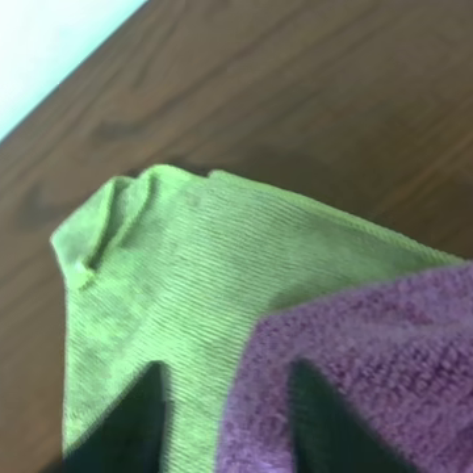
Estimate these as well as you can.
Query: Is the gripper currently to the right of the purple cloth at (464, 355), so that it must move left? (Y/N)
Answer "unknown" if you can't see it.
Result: N
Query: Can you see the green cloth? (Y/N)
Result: Y
